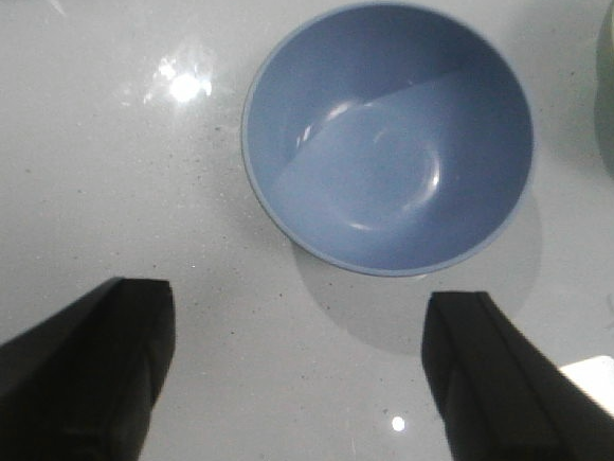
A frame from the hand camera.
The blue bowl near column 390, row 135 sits 29.5 cm from the camera.
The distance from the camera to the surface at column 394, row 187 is 28.9 cm.
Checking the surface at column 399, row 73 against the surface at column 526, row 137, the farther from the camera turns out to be the surface at column 399, row 73.
